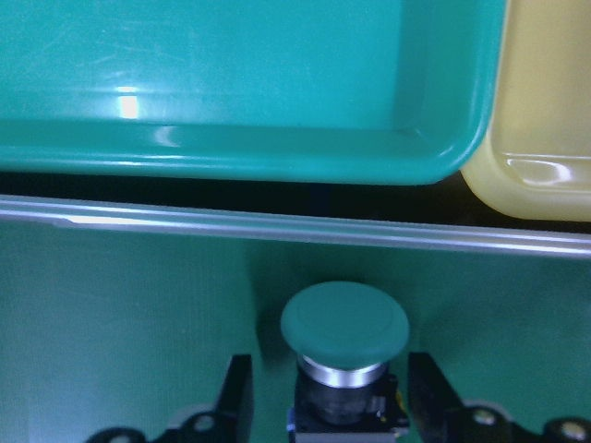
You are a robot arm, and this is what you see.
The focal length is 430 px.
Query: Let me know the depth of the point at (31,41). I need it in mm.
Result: approximately 190 millimeters
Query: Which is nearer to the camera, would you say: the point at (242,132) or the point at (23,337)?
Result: the point at (23,337)
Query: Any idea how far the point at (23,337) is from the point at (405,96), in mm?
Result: approximately 181 millimeters
